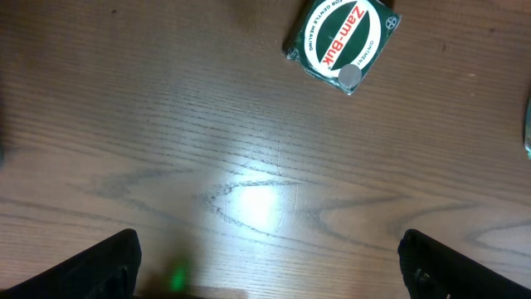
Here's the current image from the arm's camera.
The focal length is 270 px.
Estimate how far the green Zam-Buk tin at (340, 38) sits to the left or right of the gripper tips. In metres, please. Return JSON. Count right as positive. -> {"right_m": 0.052}
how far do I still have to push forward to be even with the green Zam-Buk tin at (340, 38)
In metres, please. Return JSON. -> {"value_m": 0.135}
